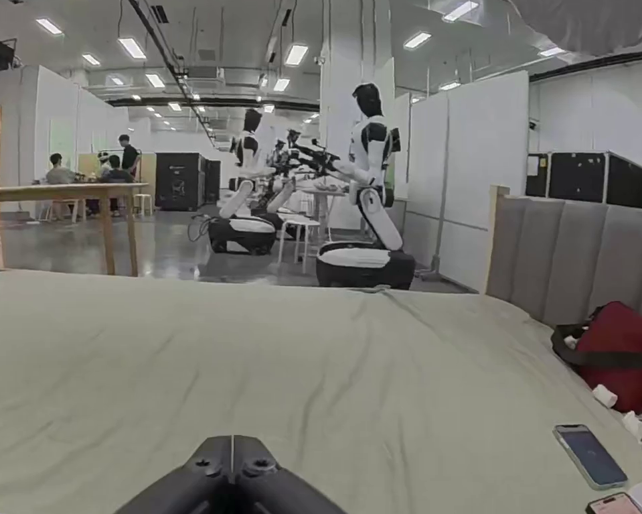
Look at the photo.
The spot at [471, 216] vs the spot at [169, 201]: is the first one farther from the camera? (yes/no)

No.

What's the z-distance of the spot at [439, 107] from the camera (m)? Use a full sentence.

Looking through the camera, the spot at [439, 107] is about 3.47 m away.

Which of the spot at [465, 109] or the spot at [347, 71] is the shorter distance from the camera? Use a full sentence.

Weighing the spot at [465, 109] against the spot at [347, 71] for camera distance, the nearer is the spot at [465, 109].

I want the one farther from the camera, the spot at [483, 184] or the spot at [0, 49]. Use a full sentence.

As for the spot at [483, 184] and the spot at [0, 49], the farther away is the spot at [0, 49].

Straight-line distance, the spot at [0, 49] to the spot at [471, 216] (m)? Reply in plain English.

Straight-line distance, the spot at [0, 49] to the spot at [471, 216]: 7.60 m.

